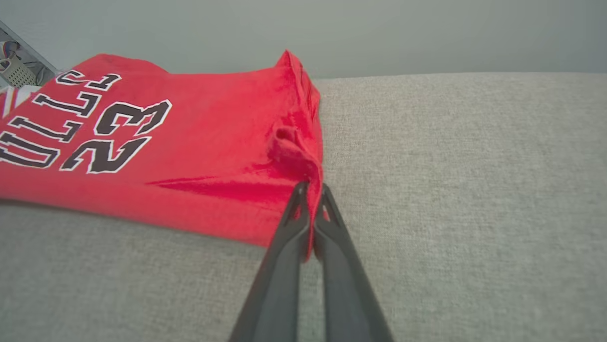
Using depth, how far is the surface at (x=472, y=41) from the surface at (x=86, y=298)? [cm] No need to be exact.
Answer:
49 cm
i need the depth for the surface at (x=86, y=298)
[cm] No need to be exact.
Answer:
13 cm
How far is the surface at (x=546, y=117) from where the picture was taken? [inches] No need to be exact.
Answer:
7 in
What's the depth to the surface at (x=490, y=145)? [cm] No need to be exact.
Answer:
16 cm
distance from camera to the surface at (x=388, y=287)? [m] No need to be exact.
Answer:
0.12 m
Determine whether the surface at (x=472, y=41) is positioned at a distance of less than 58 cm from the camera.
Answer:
yes
